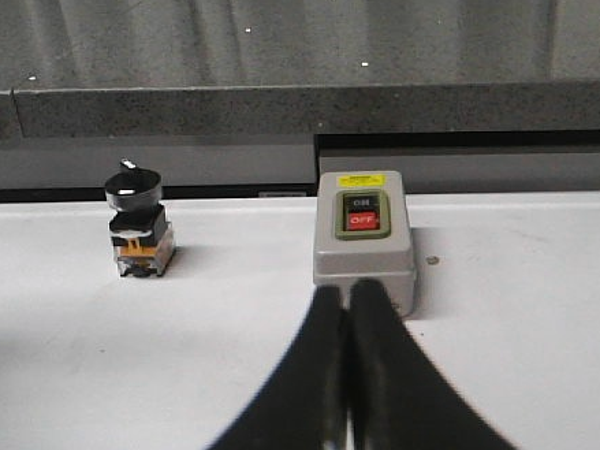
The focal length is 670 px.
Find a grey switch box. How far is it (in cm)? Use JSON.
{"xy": [364, 229], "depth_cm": 39.4}
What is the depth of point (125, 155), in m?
0.531
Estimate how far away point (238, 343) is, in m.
0.386
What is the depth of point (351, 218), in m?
0.405
